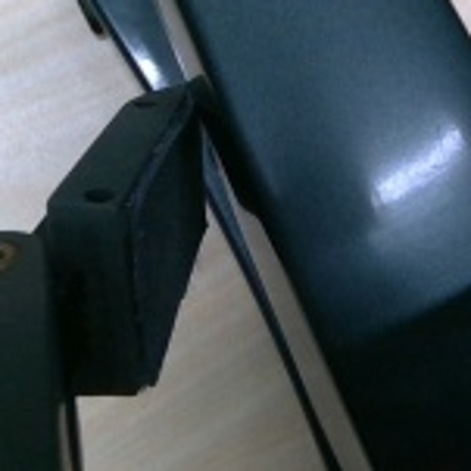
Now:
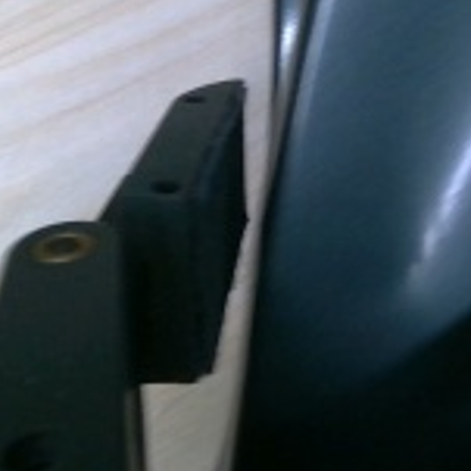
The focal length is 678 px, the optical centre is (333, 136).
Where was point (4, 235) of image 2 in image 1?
hidden
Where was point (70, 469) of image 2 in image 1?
on the gripper
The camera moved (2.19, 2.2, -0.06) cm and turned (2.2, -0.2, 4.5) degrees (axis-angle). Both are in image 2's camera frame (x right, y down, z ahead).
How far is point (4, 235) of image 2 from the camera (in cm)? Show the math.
Same point in image 1: hidden, so can't triangulate
Estimated depth ≈ 15.1 cm
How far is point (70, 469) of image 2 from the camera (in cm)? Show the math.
Same point in image 1: it moves with the camera, so can't triangulate
Estimated depth ≈ 4.8 cm
